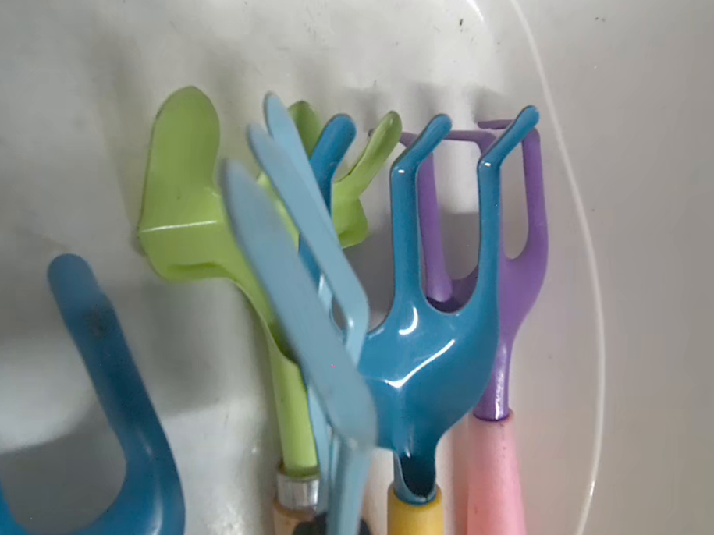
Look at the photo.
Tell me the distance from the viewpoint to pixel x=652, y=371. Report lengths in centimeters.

19.9 cm

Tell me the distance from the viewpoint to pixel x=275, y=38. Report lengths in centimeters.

14.8 cm

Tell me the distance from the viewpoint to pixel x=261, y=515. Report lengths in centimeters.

16.2 cm

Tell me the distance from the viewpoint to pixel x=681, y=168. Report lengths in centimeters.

18.4 cm

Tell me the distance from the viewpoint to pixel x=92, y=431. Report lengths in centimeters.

12.7 cm

